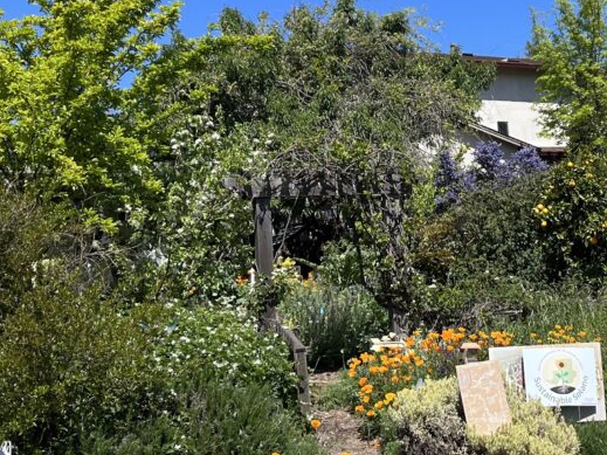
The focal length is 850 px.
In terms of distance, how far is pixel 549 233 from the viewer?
447 inches

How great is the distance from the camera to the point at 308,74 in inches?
790

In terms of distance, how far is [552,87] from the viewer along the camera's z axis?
24.8 m

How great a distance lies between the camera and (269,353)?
806 cm

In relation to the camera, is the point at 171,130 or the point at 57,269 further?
the point at 171,130

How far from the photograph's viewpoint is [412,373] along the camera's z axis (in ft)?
26.6

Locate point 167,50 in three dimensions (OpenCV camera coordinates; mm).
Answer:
(-1694, -2204, 10749)

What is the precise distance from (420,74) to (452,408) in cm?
1563

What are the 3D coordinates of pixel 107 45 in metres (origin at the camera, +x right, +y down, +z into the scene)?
(-2.22, -2.06, 9.74)

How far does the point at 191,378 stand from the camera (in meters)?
7.15

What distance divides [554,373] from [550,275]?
427 centimetres

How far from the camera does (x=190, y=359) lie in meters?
7.34

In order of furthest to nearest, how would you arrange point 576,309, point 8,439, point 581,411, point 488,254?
point 488,254, point 576,309, point 581,411, point 8,439

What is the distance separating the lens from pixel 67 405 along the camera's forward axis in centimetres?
634

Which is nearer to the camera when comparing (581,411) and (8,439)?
(8,439)

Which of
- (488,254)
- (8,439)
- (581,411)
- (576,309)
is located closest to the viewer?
(8,439)

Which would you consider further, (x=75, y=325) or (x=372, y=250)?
(x=372, y=250)

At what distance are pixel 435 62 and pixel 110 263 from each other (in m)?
16.1

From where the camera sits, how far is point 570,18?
24.6 m

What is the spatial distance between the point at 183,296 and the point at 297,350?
1.87 metres

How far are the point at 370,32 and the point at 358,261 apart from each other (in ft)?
42.4

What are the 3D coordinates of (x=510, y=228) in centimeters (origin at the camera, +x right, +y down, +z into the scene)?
(280, 2, 1148)

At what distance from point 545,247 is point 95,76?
6147mm
